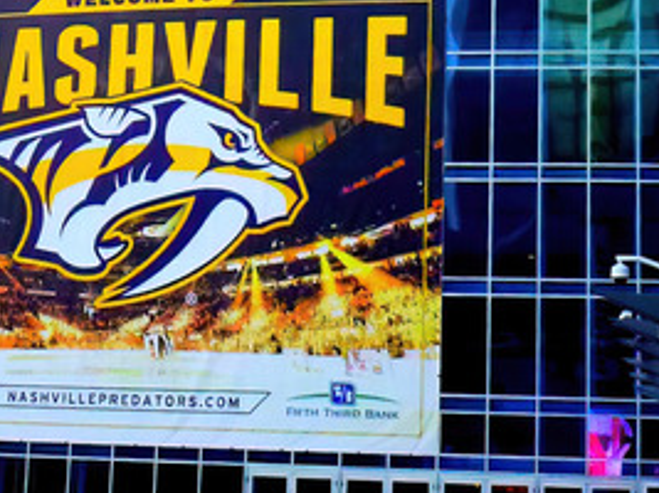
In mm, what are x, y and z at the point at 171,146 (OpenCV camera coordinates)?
(-3443, -2179, 37325)

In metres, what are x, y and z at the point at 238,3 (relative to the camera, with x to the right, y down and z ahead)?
(-2.01, -5.36, 37.72)

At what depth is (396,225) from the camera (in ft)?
120

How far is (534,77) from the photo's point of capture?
1456 inches

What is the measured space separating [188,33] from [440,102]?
5788 mm

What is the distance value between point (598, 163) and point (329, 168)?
5.65 m

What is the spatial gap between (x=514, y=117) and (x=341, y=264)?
4849 mm

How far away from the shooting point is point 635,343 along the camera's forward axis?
31950 mm

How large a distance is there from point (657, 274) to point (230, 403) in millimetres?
9321

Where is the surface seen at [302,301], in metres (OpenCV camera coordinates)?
(-0.58, 1.16, 36.28)

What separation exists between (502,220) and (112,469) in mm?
9871

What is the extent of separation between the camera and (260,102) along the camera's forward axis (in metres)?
37.1

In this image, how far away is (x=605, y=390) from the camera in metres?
35.9

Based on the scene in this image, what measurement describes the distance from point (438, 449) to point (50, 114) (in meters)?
11.3

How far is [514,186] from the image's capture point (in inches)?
1442

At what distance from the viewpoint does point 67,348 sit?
1466 inches

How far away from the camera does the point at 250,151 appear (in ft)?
121

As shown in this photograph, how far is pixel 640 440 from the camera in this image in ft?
117
